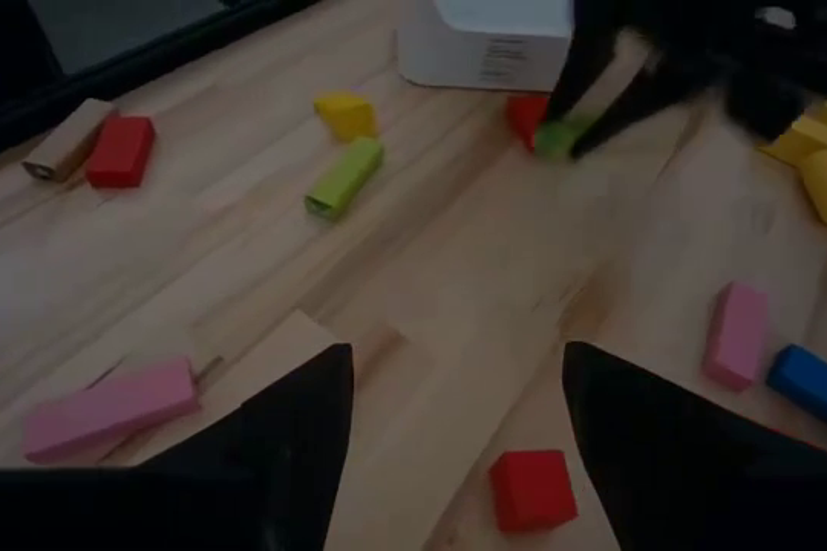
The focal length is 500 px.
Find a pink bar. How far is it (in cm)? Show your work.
Pixel: (134, 400)
Edge pixels: (98, 382), (117, 437)
Span in pixels = √((117 - 98)² + (437 - 382)²) = 58 px
Actual span ≈ 3.0 cm
Distance = focal length × actual span / span in pixels = 500 × 3.0 / 58 = 25.9 cm
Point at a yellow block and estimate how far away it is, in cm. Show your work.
Pixel: (345, 112)
Edge pixels: (323, 120), (373, 111)
Span in pixels = √((373 - 323)² + (120 - 111)²) = 51 px
Actual span ≈ 4.1 cm
Distance = focal length × actual span / span in pixels = 500 × 4.1 / 51 = 40.2 cm
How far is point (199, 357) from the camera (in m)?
0.28
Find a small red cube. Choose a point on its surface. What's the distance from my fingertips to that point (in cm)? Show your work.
Where the fingertips would meet: pixel (461, 367), depth ≈ 11.0 cm
Small red cube: pixel (529, 473), depth ≈ 22.9 cm
Forward = object depth - fingertip depth = 22.9 - 11.0 = 11.9 cm
Right of the fingertips ≈ 4.2 cm
Down from the fingertips ≈ 7.0 cm
Straight-line distance = √(forward² + right² + down²) = √(11.9² + 4.2² + 7.0²) = 14.4 cm
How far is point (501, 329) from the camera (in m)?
0.31
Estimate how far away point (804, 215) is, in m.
0.40
